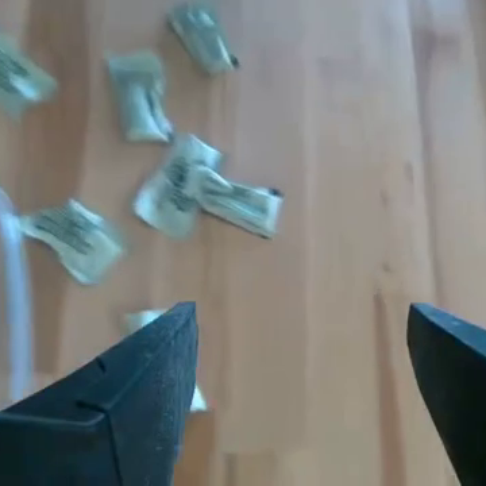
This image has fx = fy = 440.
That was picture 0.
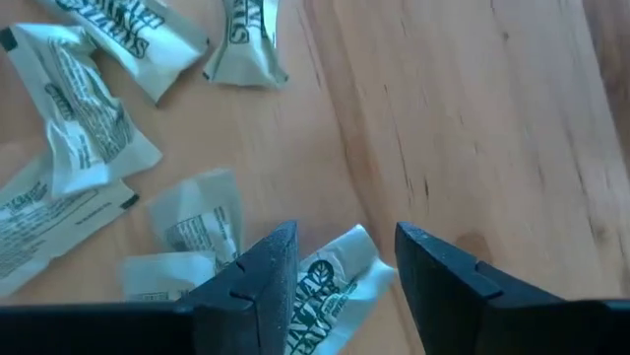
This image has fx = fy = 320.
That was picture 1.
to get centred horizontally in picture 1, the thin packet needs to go right.
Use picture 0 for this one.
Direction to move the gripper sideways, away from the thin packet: right.
